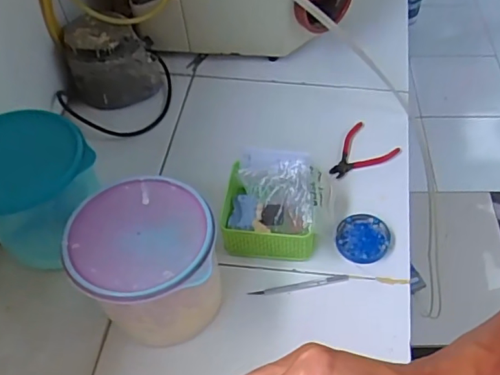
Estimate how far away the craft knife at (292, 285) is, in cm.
70.1
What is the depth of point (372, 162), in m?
0.822
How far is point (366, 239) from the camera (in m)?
0.731
